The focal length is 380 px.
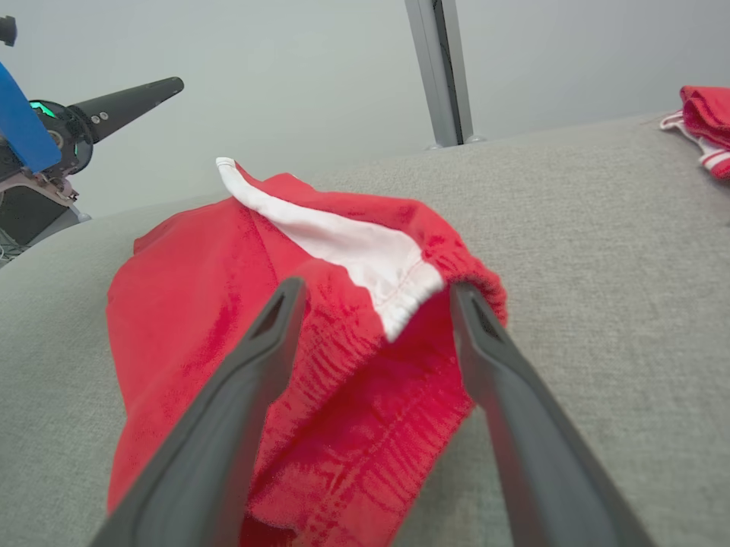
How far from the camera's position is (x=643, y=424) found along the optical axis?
120 millimetres

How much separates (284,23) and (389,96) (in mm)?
193

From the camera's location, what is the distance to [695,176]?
20.2 cm

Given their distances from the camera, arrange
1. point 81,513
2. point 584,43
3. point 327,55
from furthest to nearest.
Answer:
point 327,55, point 584,43, point 81,513

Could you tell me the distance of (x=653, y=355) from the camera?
13.5 centimetres

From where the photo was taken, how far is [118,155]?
84.2 cm

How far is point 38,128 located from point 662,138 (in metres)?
0.40

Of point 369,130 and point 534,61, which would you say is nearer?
point 534,61

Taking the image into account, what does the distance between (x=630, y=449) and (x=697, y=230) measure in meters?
0.12

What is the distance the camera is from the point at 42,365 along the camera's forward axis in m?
0.26

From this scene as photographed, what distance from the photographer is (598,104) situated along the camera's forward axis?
0.53 metres

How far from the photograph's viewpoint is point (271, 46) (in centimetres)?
59.1

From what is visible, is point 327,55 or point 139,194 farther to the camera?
point 139,194

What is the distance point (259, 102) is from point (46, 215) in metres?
1.92

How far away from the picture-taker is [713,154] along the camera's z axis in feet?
0.65

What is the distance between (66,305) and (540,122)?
0.64m

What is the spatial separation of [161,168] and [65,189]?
0.67 m

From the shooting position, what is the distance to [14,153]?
21.2cm

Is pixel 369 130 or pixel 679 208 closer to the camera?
pixel 679 208

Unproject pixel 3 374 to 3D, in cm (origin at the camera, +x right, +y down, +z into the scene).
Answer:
(-26.7, 7.5, 27.5)

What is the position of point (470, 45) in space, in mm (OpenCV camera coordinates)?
(153, -332, 524)

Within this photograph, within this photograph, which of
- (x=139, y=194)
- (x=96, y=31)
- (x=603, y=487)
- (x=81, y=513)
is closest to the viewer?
(x=603, y=487)

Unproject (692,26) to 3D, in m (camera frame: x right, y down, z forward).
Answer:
(0.421, -0.319, 0.433)
